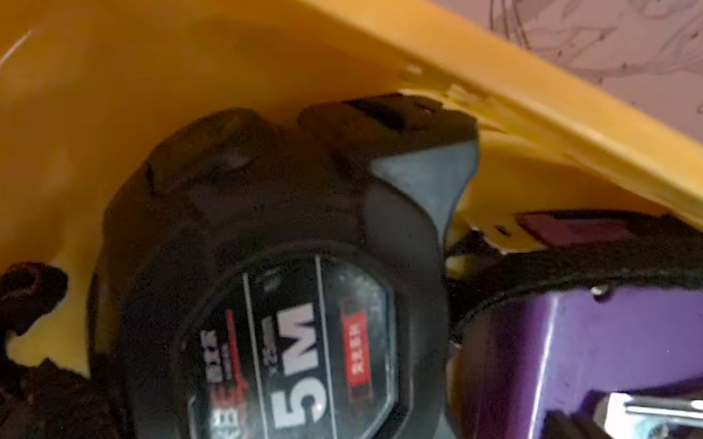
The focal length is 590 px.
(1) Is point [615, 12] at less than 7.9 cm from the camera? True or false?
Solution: false
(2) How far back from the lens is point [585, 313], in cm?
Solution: 12.5
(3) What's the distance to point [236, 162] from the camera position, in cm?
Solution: 9.6
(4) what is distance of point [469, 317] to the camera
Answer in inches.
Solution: 4.8
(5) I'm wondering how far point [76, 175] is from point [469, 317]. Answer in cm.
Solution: 8.4
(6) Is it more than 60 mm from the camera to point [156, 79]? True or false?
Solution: true
